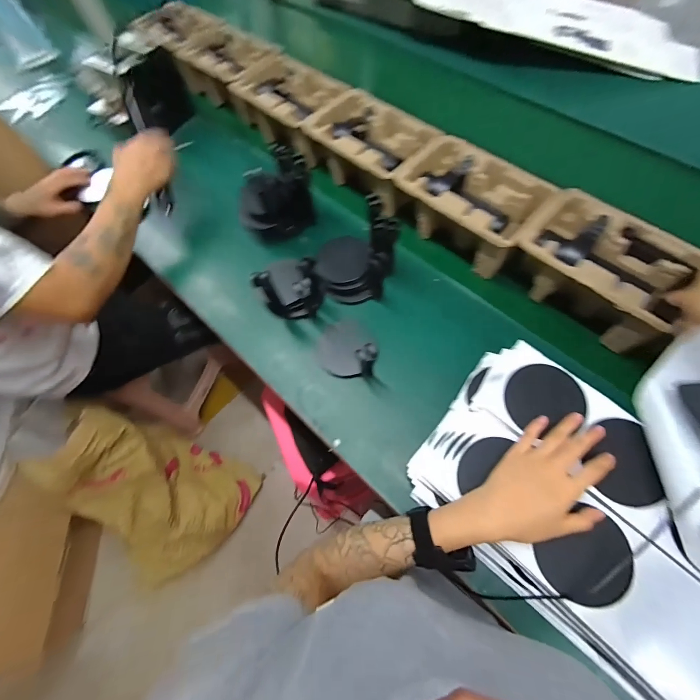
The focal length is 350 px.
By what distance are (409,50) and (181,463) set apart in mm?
1432

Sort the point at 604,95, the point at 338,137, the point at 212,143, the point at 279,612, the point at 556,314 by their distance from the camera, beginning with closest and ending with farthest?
the point at 279,612, the point at 556,314, the point at 338,137, the point at 212,143, the point at 604,95

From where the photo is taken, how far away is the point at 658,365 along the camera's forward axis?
0.39 metres

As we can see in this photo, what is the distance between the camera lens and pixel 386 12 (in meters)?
0.94

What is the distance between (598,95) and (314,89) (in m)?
0.84

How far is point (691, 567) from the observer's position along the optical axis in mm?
343

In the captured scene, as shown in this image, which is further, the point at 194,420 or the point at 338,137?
the point at 194,420

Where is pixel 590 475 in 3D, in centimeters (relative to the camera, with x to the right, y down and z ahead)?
(25.2, 13.2, 36.3)

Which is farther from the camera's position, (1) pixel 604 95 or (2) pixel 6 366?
(1) pixel 604 95

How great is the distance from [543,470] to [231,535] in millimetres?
1059

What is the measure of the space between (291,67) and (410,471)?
0.82 meters

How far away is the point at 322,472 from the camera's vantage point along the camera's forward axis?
723mm

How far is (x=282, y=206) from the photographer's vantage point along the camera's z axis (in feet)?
1.88

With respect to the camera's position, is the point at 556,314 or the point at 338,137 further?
the point at 338,137

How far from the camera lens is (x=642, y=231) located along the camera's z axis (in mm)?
487

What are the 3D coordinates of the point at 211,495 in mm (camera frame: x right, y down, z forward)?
(-419, 438, 1043)

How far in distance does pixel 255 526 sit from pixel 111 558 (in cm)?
51.8

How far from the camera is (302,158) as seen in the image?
58.1 centimetres

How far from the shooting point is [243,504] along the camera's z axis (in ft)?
3.63

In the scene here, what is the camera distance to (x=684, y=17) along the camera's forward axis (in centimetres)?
120.2

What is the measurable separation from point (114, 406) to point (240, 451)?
471mm

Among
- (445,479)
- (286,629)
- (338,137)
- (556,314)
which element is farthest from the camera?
(338,137)

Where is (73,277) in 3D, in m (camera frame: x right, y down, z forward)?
(-0.426, -0.111, 0.533)
